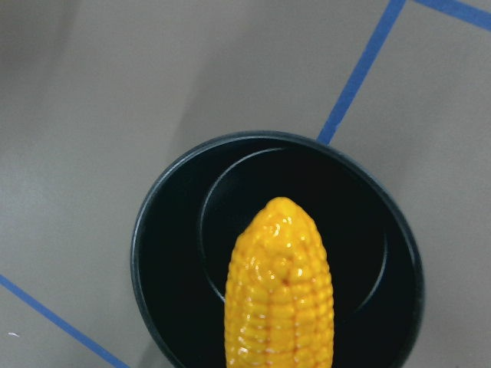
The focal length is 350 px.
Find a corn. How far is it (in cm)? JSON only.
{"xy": [278, 289], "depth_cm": 15.2}
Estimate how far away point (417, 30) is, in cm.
23.2
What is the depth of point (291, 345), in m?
0.153
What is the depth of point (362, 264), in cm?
25.8
